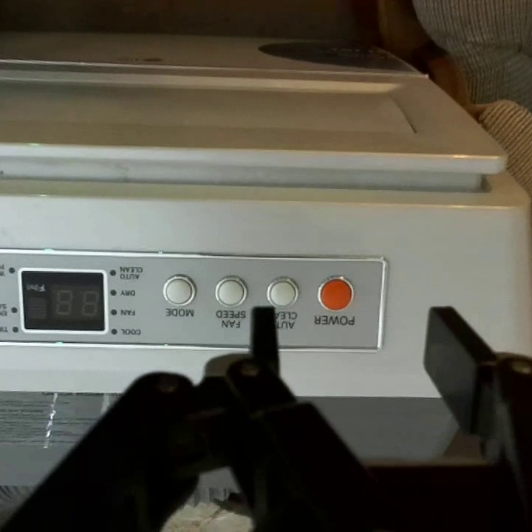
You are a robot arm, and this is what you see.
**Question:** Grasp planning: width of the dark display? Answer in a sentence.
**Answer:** The breadth of the dark display is about 1.6 inches.

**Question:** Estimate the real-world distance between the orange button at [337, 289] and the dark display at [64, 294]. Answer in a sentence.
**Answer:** Going straight from the orange button at [337, 289] to the dark display at [64, 294] covers 5.3 inches.

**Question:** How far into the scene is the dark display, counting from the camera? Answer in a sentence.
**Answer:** Measured from the camera, the dark display is 10.5 inches away.

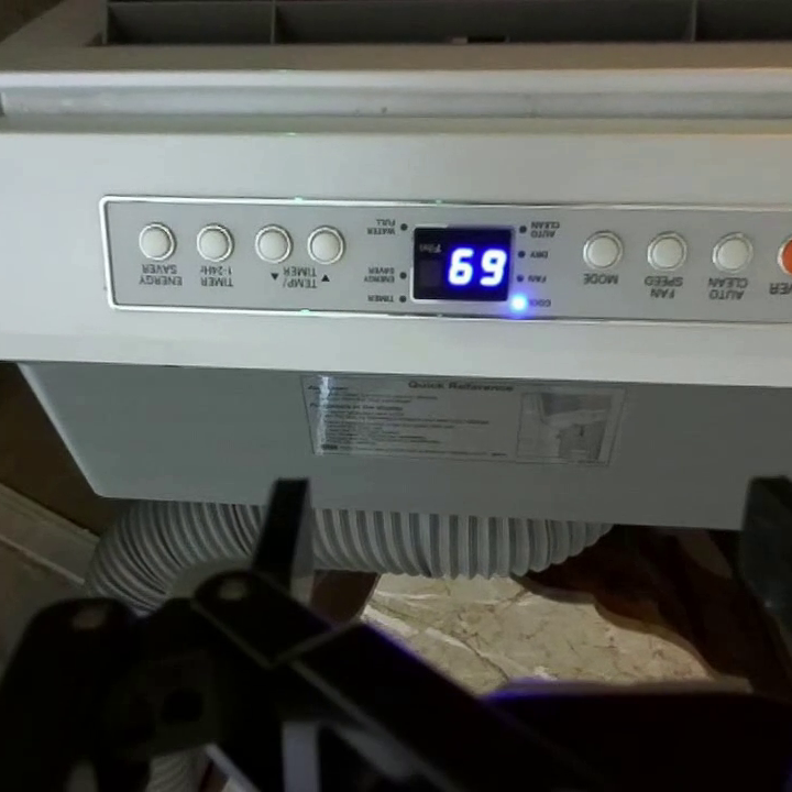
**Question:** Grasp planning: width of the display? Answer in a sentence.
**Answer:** The breadth of the display is about 1.6 inches.

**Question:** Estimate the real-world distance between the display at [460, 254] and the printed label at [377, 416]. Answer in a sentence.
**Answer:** Going straight from the display at [460, 254] to the printed label at [377, 416] covers 4.0 inches.

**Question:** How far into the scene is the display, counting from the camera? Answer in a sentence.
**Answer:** Measured from the camera, the display is 13.3 inches away.

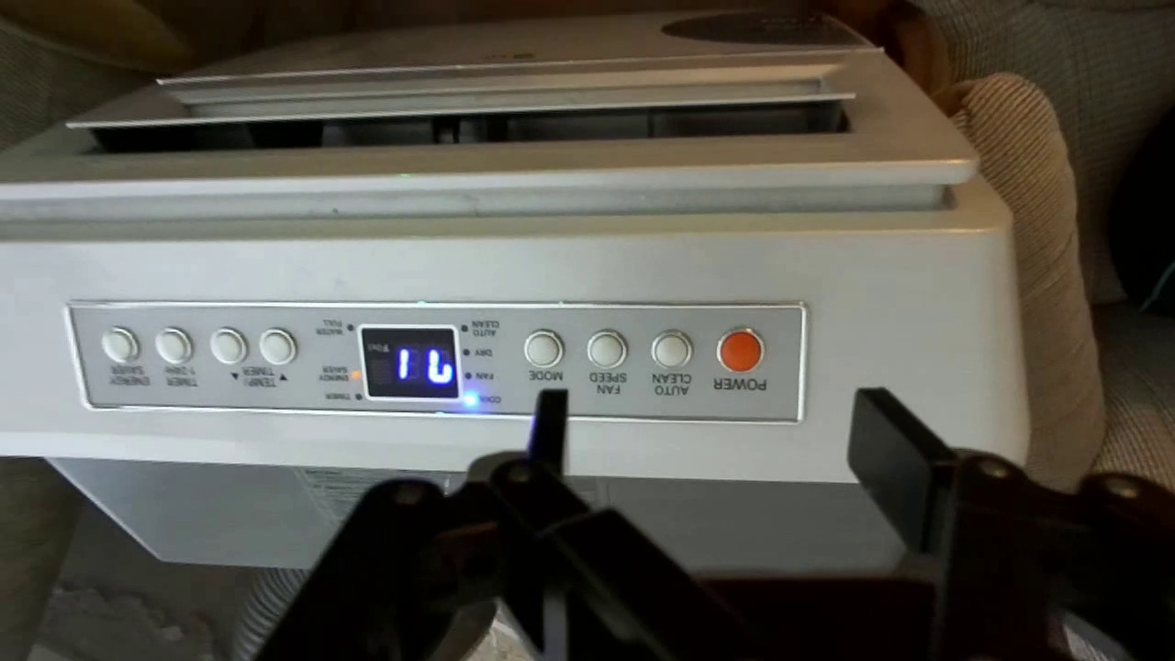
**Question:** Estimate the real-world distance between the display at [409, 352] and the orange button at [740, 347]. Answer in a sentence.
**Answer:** Going straight from the display at [409, 352] to the orange button at [740, 347] covers 5.3 inches.

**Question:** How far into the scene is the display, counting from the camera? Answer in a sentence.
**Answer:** Measured from the camera, the display is 11.0 inches away.

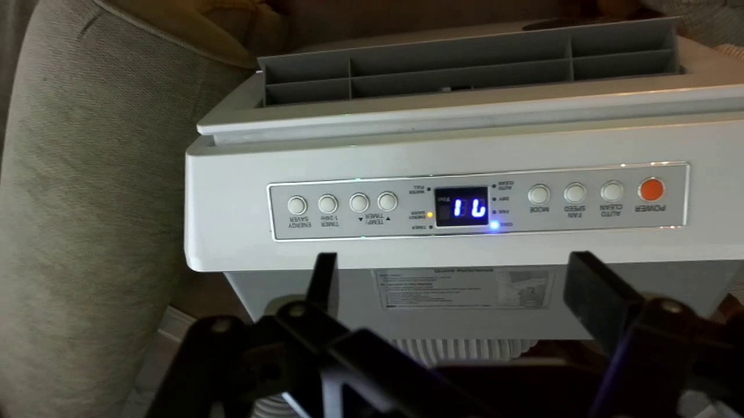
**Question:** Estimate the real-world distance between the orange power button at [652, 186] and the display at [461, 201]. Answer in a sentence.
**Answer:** Going straight from the orange power button at [652, 186] to the display at [461, 201] covers 5.3 inches.

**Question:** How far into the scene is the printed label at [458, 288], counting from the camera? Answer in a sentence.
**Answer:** Measured from the camera, the printed label at [458, 288] is 15.1 inches away.

